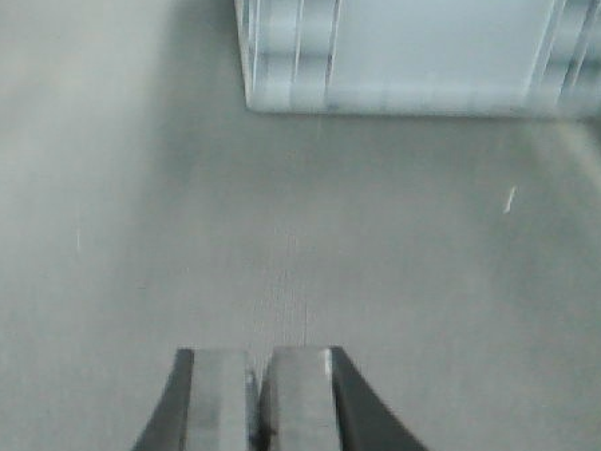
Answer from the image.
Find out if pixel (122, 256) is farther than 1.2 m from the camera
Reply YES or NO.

NO

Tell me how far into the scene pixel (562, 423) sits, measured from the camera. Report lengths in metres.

0.391

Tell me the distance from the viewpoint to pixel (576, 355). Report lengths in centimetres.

44.0

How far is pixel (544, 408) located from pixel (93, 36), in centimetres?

71.4

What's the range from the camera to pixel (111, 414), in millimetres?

361

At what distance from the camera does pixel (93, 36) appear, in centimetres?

86.0

